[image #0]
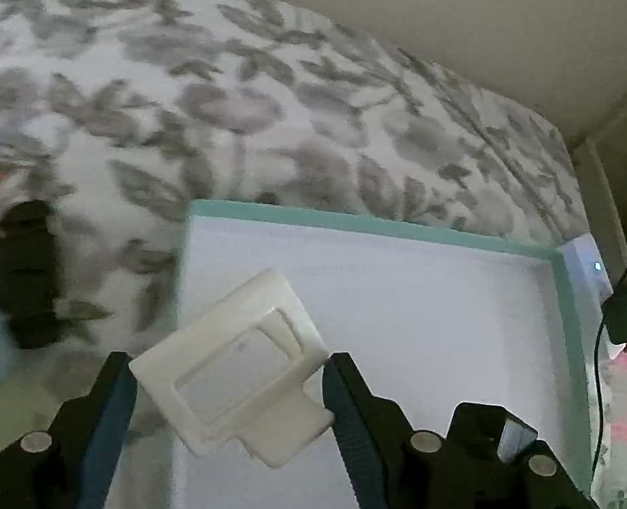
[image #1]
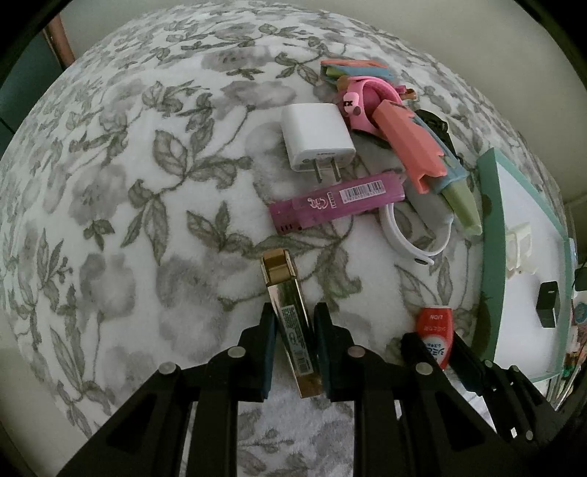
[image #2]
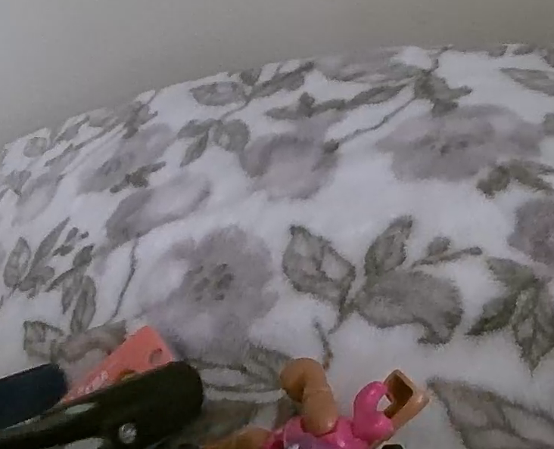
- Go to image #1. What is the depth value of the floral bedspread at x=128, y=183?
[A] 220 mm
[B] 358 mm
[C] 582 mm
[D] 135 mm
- D
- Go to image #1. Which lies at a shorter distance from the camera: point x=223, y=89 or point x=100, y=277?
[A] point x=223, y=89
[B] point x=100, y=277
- B
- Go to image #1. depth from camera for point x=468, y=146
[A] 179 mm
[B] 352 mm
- A
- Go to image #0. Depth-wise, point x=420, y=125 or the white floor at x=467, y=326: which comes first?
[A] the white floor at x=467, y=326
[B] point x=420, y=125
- A
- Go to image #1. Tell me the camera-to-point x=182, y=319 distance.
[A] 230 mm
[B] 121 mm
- B
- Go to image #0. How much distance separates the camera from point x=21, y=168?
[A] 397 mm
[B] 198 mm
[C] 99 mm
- B
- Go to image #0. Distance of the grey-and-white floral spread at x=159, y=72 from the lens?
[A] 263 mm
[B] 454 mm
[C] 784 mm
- A
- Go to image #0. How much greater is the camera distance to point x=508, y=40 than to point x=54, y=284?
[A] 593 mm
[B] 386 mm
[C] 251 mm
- C
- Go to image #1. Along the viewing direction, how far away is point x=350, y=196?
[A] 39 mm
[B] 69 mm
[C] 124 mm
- C
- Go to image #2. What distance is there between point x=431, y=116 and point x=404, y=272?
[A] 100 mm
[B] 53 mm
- A
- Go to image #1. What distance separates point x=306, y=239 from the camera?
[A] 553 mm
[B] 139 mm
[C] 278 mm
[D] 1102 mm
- B
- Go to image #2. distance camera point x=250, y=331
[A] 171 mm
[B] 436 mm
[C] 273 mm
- A
